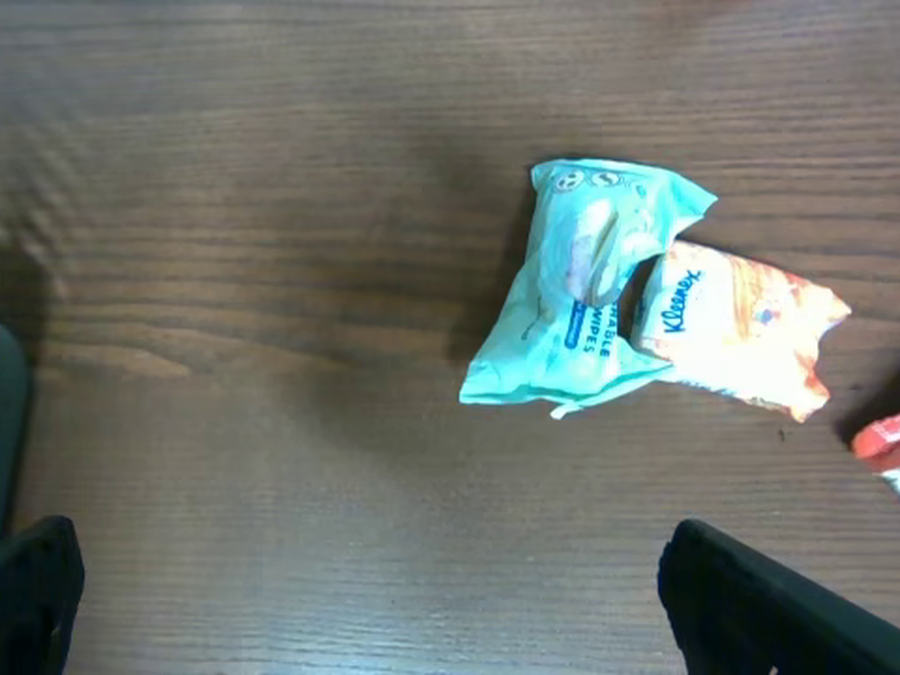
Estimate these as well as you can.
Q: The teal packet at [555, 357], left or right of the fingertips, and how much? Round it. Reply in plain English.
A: I'd say 7 cm right.
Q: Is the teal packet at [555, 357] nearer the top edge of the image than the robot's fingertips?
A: Yes.
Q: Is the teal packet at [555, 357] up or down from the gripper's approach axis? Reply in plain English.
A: Go down.
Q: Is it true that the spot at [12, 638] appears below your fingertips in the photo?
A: Yes.
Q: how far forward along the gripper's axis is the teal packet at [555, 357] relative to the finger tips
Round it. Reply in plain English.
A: Estimated 13 cm.
